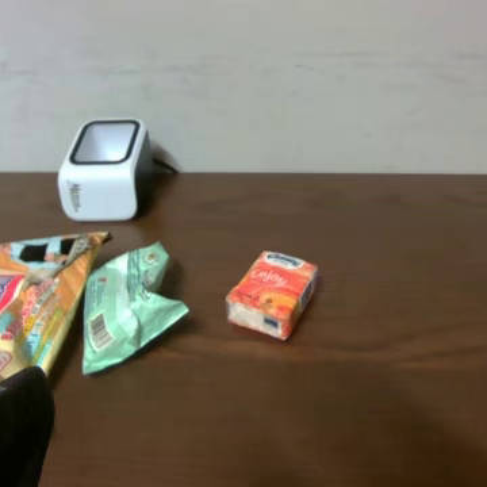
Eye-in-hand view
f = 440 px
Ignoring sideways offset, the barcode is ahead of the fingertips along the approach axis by 18 centimeters.
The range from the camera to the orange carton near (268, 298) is 33 centimeters.
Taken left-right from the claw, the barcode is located 12 centimeters to the left.
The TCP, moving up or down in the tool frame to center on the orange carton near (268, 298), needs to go 10 centimeters down.
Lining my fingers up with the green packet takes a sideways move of 10 centimeters to the left.
